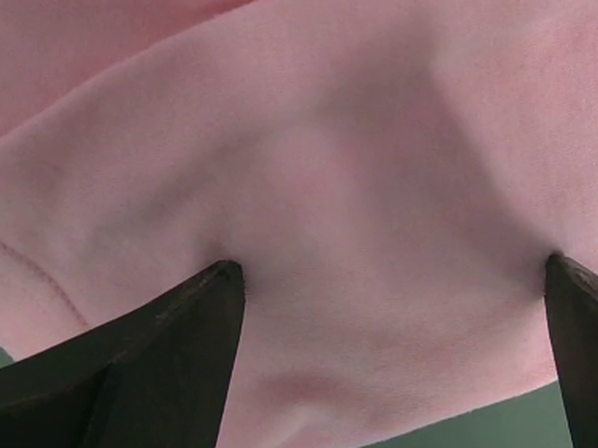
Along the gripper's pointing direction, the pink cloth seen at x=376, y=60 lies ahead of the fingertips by 0.7 inches.
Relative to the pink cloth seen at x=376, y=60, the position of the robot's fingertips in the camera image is lower.
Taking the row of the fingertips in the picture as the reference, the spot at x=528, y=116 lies above it.
